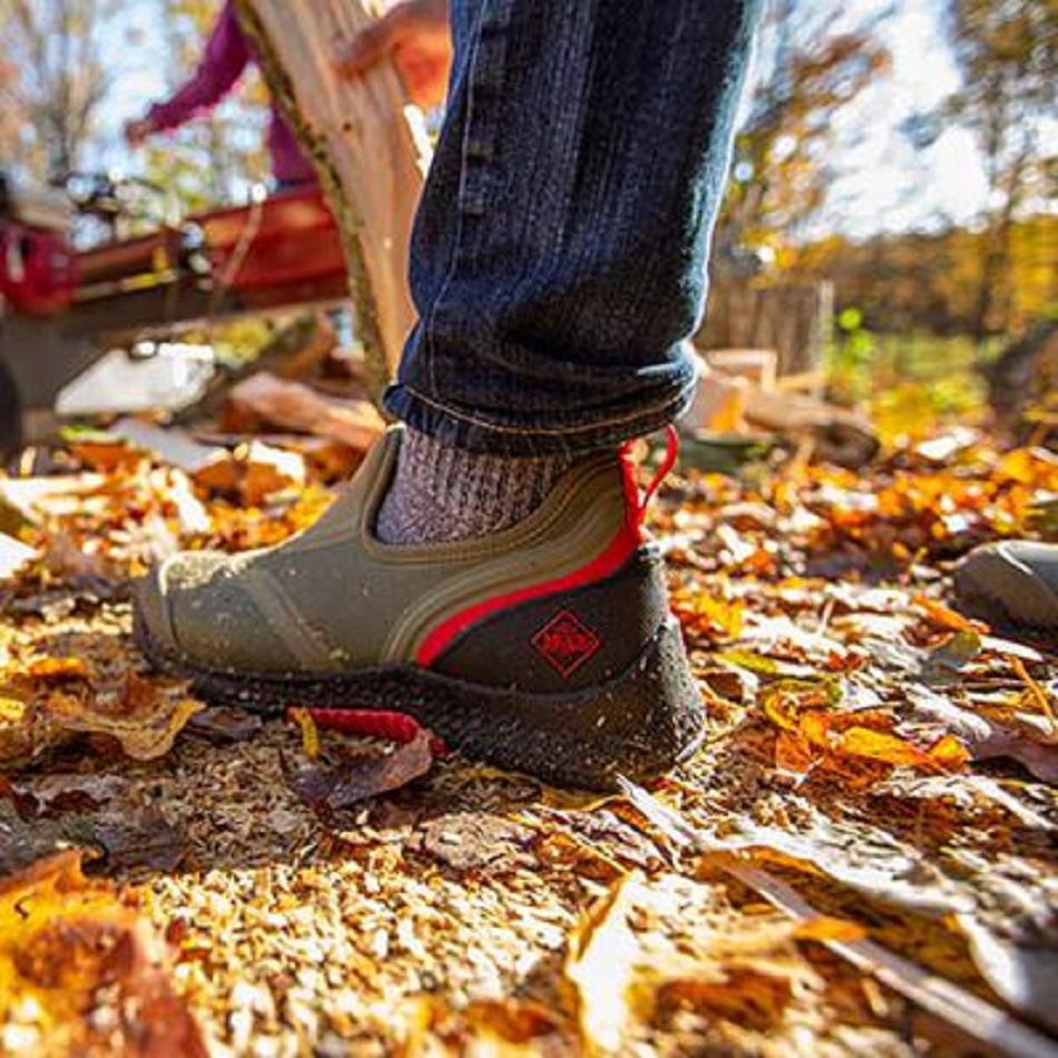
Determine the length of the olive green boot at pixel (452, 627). Roughly 11.6 in at its longest.
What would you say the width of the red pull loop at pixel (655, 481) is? Around 0.9 in across.
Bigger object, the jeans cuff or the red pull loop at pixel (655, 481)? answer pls The jeans cuff, I'd say.
